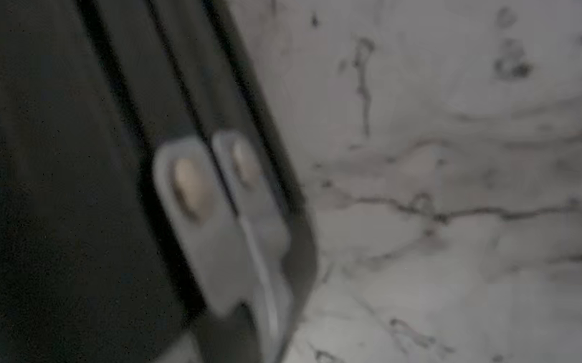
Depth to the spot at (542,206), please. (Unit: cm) approximately 8.2 centimeters
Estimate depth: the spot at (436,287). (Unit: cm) approximately 8.7 centimeters
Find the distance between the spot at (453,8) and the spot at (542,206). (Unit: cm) approximately 2.9 centimeters
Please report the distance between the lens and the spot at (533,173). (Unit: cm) approximately 8.2 centimeters
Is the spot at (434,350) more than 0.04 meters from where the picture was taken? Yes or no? yes
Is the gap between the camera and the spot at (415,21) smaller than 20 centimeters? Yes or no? yes
